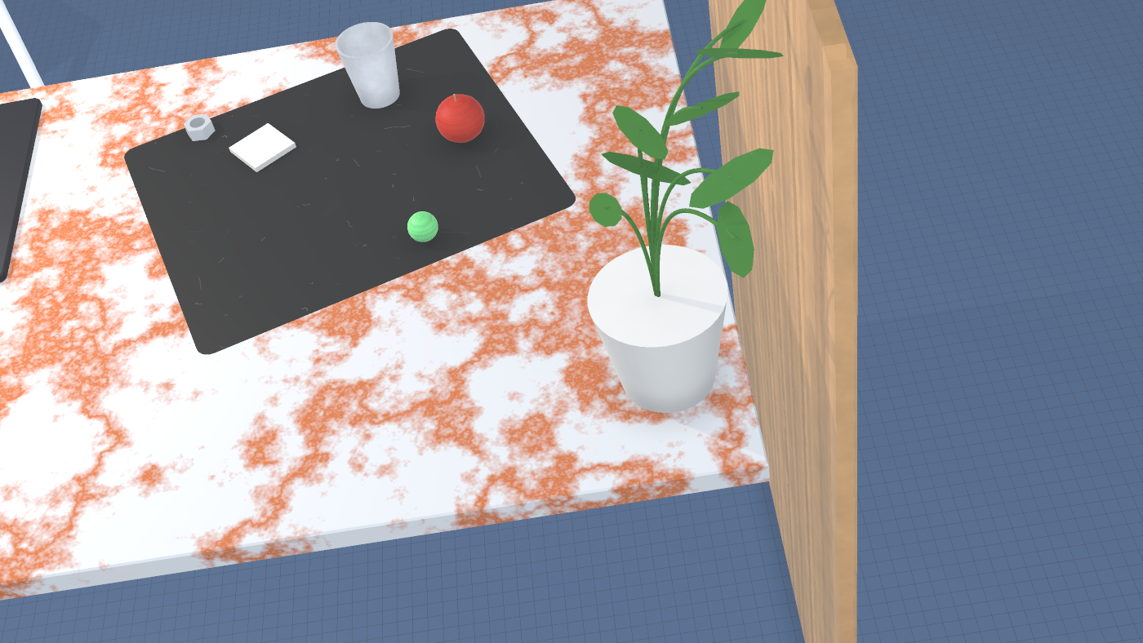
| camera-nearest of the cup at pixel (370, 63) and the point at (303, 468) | The point at (303, 468) |
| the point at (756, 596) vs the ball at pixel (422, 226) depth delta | 1.7 ft |
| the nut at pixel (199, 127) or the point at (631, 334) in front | The point at (631, 334) |
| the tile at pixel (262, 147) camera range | 6.3 ft |
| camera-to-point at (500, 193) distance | 5.9 ft |
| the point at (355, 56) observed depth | 6.2 ft |
